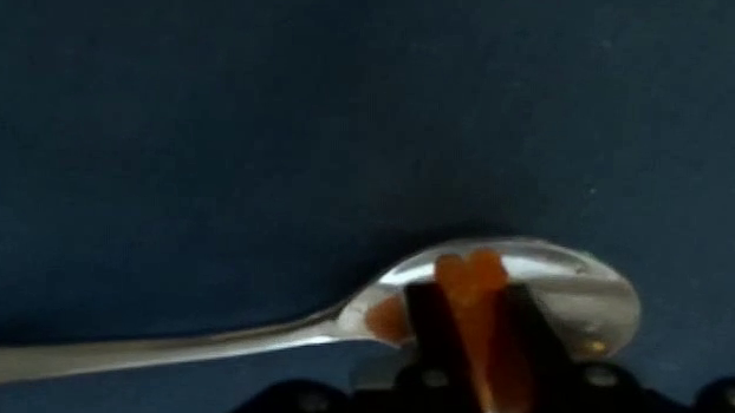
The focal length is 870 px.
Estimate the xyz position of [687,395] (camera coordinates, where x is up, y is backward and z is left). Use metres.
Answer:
(-0.047, -0.216, -0.078)

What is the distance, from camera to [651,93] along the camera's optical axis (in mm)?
174

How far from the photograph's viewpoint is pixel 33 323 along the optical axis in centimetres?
16.5

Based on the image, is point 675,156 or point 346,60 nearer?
point 346,60

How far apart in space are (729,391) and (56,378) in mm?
124

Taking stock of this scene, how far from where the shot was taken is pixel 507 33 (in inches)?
6.35

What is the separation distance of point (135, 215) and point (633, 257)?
0.107 meters

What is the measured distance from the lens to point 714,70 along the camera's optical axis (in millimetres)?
175

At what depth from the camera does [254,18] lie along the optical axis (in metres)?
0.149

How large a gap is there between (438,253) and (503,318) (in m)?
0.024

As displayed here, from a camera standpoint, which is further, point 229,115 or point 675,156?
point 675,156

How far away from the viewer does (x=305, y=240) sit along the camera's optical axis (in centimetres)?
17.1

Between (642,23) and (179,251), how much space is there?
9.8 cm

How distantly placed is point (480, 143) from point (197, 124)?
5.5cm

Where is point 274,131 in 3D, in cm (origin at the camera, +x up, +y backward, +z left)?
(1.4, -15.9, 1.7)

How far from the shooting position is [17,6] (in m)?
0.139

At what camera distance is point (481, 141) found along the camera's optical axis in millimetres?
170

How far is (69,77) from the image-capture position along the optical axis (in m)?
0.146

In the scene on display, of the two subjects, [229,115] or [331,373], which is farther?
[331,373]

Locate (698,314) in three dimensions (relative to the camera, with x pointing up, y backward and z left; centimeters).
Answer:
(-2.5, -20.4, -7.6)
